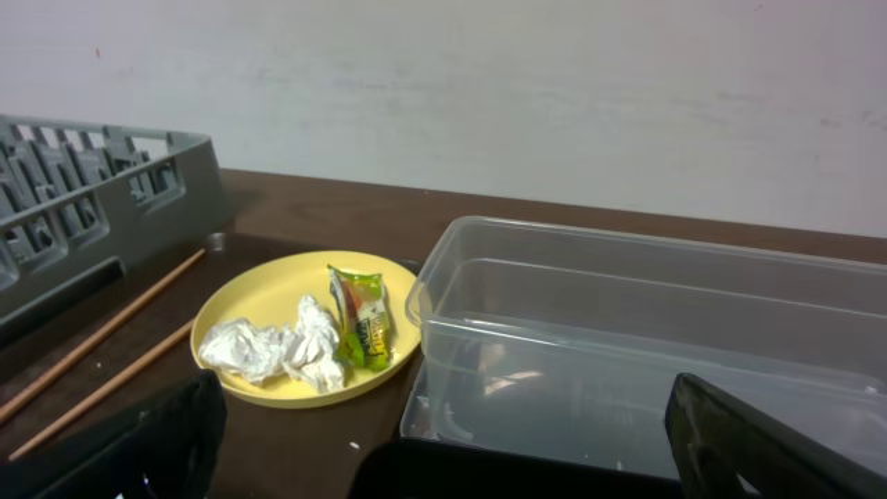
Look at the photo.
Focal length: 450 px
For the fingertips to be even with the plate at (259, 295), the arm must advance 27 centimeters.
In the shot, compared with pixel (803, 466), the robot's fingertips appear higher.
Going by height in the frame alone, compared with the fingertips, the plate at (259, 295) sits higher.
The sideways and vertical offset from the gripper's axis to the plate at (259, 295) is 16 centimeters left and 13 centimeters down.
